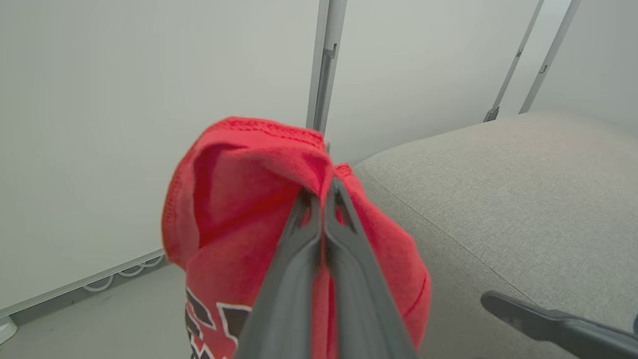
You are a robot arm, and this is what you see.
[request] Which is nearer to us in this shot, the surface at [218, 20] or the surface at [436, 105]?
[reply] The surface at [218, 20].
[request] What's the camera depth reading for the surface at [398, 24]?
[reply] 0.762 m.
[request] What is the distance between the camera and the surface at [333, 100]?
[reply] 0.775 m.
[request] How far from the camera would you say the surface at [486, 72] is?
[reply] 1.175 m.
